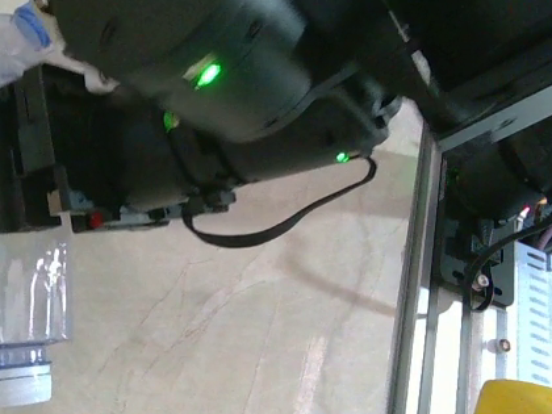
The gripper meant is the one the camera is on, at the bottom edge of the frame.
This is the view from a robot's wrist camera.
The fingertips would draw even with the white cap at pixel (x=17, y=388) after a forward move of 118 millimetres.
The white cap at pixel (x=17, y=388) lies to the gripper's left.
